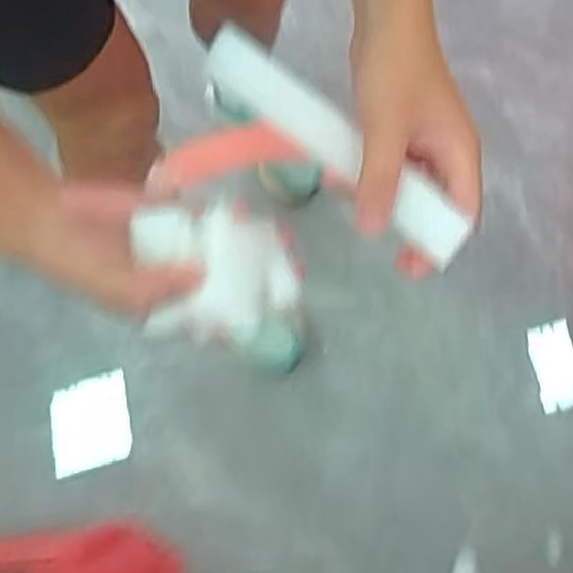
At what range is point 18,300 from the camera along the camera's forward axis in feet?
4.067

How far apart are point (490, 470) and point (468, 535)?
86mm

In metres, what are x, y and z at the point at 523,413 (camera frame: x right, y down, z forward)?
(0.336, 0.172, 1.078)

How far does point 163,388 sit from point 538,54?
80.6 cm

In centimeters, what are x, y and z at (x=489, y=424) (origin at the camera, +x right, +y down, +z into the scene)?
(28.8, 18.5, 108.3)

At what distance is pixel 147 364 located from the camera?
1175mm

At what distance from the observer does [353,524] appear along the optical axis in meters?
1.087

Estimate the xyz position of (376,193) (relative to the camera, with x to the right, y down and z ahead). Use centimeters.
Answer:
(4.7, -4.9, 38.2)

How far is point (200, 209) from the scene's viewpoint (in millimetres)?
412

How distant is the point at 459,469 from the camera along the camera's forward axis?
42.49 inches

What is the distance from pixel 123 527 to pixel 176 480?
10.5cm

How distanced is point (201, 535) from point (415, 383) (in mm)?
357

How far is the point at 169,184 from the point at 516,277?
78.0 cm

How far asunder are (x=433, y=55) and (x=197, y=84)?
3.052ft

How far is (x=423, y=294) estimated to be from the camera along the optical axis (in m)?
1.130

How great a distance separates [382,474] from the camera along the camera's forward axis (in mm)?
1098

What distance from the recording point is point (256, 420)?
113.0 centimetres

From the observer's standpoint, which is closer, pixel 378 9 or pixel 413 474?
pixel 378 9

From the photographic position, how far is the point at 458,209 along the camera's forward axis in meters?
0.386
